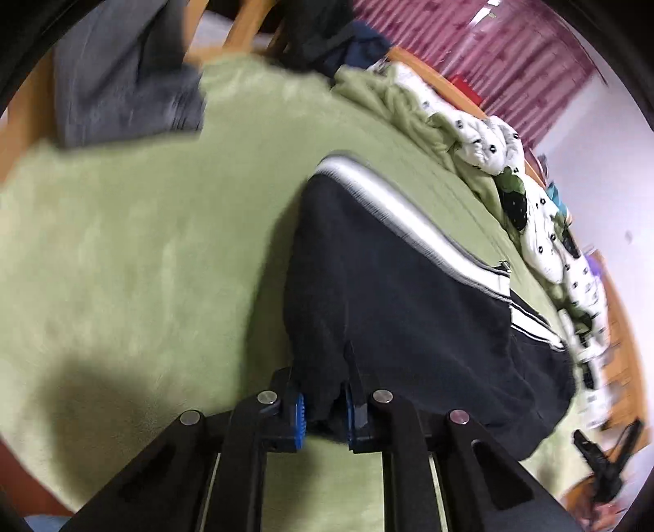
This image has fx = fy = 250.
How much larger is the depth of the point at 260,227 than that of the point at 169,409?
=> That's about 9.2cm.
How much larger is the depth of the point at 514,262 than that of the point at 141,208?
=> That's about 39.7cm.
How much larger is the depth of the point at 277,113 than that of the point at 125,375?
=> That's about 23.6cm.
